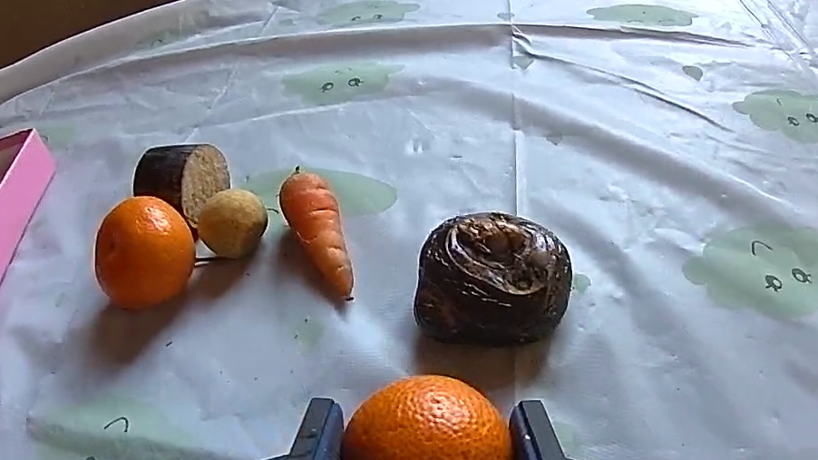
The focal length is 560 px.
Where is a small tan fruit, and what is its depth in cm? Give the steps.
Pixel: (234, 222)
Edges: (215, 255), (247, 191)
Span in the image = sqrt((247 - 215)^2 + (255 - 191)^2) = 72 px
Real span: about 2.6 cm
Distance from the camera = focal length * real span / span in the image = 560 * 2.6 / 72 = 20.2 cm
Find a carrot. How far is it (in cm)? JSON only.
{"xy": [320, 230], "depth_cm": 19.1}
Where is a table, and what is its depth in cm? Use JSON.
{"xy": [701, 143], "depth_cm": 22.0}
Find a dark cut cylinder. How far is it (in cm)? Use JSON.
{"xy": [184, 175], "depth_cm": 19.8}
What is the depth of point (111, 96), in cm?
32.5
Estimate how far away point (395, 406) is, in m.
0.110
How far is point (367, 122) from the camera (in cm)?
25.5
